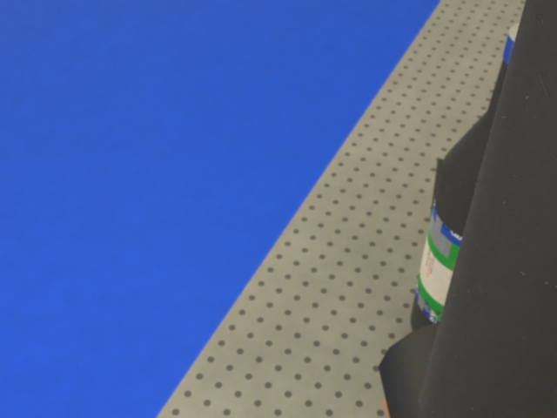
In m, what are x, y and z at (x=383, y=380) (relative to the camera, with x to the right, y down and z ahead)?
(0.067, 0.109, 0.469)

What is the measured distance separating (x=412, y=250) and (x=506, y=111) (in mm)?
472

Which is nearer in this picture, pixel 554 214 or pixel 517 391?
pixel 554 214

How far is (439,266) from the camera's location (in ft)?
1.89

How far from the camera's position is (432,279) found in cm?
59.3

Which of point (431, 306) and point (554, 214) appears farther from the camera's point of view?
point (431, 306)

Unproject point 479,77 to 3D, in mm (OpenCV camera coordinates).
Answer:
(253, -166, 932)

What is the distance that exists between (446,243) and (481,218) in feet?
0.85

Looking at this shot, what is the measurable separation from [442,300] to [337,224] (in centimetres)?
18.4

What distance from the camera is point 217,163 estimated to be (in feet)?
7.18

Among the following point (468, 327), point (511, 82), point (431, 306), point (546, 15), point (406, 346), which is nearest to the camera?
point (546, 15)

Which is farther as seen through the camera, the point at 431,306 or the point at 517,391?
the point at 431,306

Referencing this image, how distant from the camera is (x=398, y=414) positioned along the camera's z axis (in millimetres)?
443

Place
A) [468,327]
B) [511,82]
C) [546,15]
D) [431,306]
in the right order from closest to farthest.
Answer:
[546,15], [511,82], [468,327], [431,306]

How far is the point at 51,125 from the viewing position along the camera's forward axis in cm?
231.5

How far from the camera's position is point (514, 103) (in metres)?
0.26

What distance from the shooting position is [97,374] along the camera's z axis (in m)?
1.69

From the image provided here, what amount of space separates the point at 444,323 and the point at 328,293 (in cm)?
33.1

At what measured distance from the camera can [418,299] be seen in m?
0.63

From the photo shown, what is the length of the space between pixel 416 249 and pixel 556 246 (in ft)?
1.50

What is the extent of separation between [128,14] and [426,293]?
2.40 m

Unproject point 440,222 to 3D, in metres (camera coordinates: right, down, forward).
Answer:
(0.121, 0.010, 0.552)

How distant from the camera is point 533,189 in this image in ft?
0.87
